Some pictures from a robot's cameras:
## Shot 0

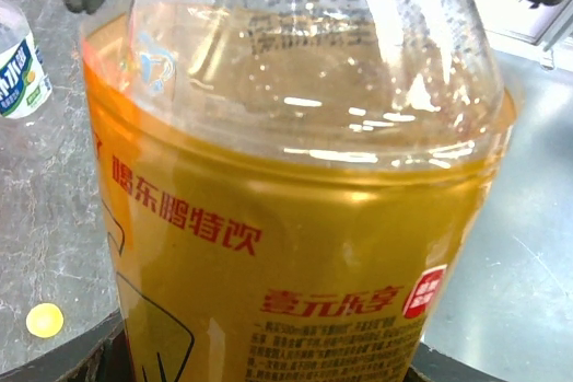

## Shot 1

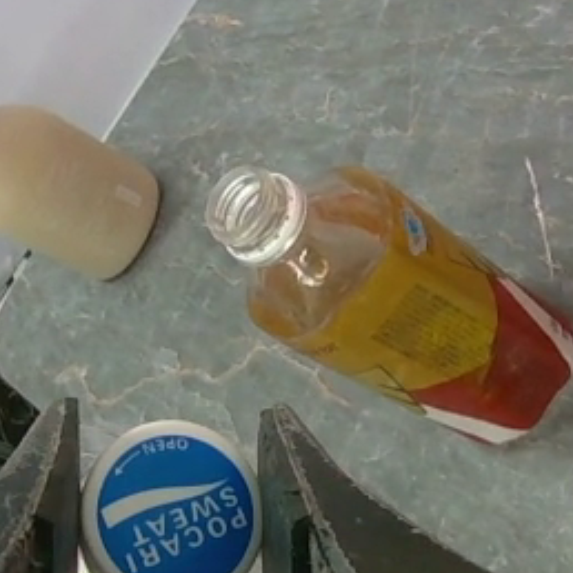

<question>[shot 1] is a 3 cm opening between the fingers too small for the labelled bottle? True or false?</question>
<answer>true</answer>
